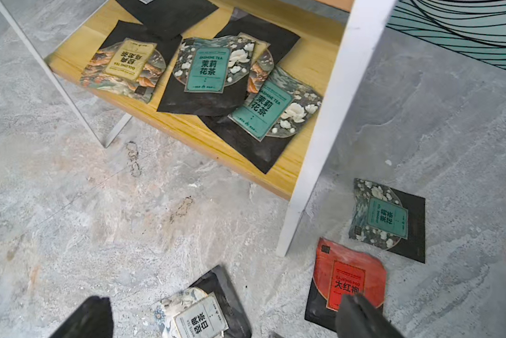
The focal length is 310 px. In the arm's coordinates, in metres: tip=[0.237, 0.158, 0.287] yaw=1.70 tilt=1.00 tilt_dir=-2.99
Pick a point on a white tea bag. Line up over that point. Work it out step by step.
White tea bag: pixel (199, 324)
Where the gripper would land: (226, 328)
Gap right in the image ≈ -0.029 m
Gap up in the image ≈ 0.003 m
Image right, in the arm's axes = (cos(yaw), sin(yaw)) = (cos(1.70), sin(1.70)) = (-0.129, 0.992)
Image up, in the arm's axes = (-sin(yaw), cos(yaw)) = (-0.992, -0.129)
Move = gap right × image right + gap up × image up = -0.029 × (-0.129, 0.992) + 0.003 × (-0.992, -0.129) = (0.001, -0.029) m
Target = tip + move = (0.237, 0.158) + (0.001, -0.029) = (0.238, 0.129) m
Length of the move = √(0.001² + (-0.029)²) = 0.029 m
Lined up already (within 0.02 m)? 0.029 ≥ 0.02, so no
